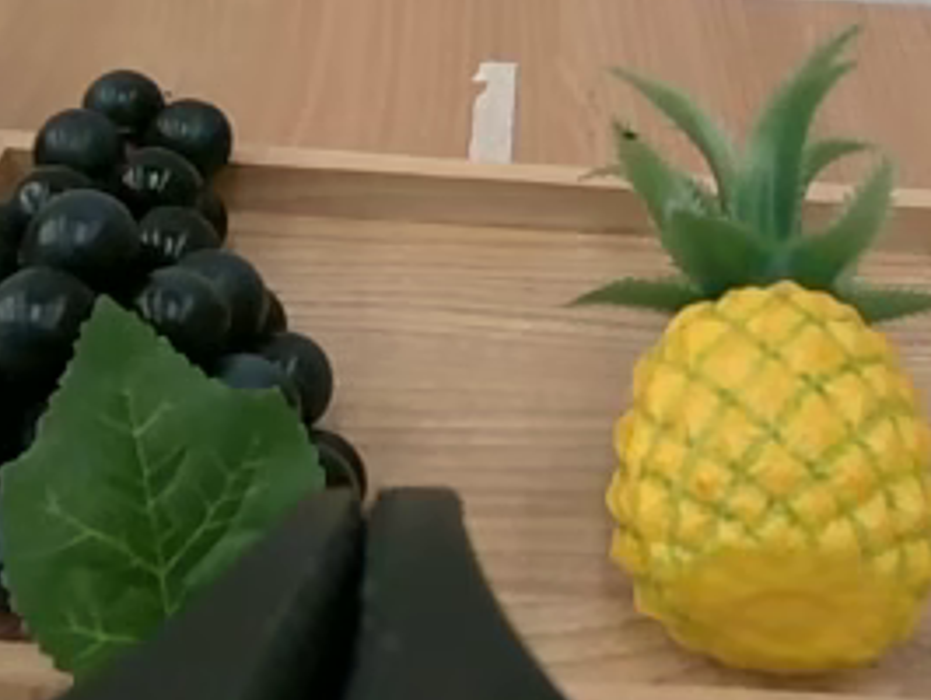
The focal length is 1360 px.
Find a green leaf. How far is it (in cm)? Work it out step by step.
Position in the image: (152, 477)
Opposite edges: (0, 575), (227, 382)
Apparent span = √((227 − 0)² + (575 − 382)²) = 298 px
True span ≈ 4.5 cm
Depth = focal length × true span ÷ apparent span = 1360 × 4.5 ÷ 298 = 20.5 cm
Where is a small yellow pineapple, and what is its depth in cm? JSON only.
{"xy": [778, 463], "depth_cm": 21.7}
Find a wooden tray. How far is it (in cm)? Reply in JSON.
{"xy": [488, 453], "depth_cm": 28.9}
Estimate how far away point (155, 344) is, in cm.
22.5
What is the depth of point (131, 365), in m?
0.22
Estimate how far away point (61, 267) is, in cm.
24.8
